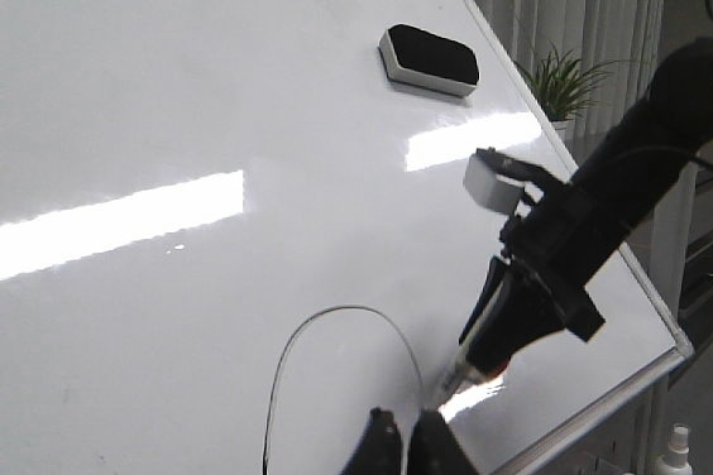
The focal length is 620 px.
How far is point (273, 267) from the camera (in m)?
0.47
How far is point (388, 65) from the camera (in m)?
0.64
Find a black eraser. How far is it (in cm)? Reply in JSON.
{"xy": [430, 57], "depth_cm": 65.6}
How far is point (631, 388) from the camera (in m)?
0.63
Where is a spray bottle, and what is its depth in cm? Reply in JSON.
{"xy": [670, 474], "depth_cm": 68.1}
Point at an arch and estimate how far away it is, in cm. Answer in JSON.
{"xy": [345, 307], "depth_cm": 48.6}
